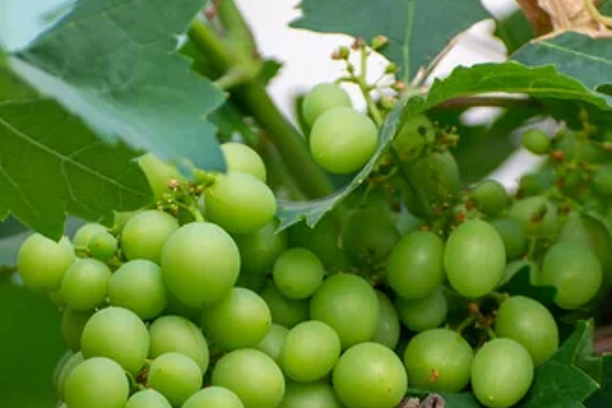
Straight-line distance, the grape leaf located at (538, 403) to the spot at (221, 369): 3 inches.
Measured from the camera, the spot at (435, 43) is 17 inches away.
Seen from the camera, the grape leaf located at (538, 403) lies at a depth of 15 inches.
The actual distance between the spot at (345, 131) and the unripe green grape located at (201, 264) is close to 2 inches.
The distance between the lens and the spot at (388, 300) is 16 inches.
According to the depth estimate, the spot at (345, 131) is 15 inches from the camera.
